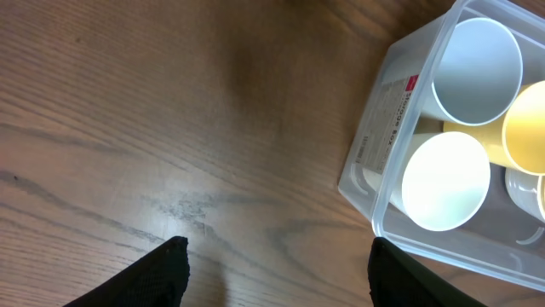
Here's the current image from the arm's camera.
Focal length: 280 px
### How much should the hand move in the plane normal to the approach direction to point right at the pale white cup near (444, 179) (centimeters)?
Right 13.2 centimetres, then down 3.9 centimetres.

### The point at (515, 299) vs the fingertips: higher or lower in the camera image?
Lower.

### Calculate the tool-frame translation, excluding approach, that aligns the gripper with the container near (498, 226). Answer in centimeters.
Right 27.3 centimetres, then down 15.2 centimetres.

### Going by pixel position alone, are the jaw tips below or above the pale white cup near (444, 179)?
Below.

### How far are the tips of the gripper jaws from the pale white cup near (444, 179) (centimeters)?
~17.8 centimetres.

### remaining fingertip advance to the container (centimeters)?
~19.1 centimetres.

